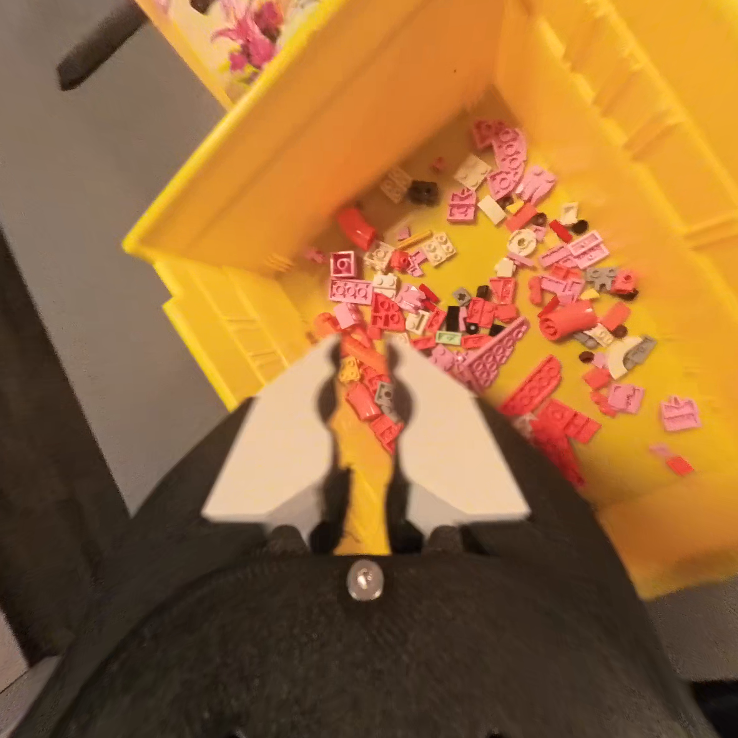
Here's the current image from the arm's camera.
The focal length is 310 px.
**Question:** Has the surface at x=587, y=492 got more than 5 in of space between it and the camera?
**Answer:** Yes.

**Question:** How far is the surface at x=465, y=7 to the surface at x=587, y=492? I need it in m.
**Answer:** 0.265 m.

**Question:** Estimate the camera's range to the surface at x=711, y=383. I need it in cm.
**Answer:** 16.7 cm.

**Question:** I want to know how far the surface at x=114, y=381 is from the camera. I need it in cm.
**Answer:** 29.4 cm.

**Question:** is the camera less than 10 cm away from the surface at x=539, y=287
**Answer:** No.

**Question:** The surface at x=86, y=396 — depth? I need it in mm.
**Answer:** 307 mm.

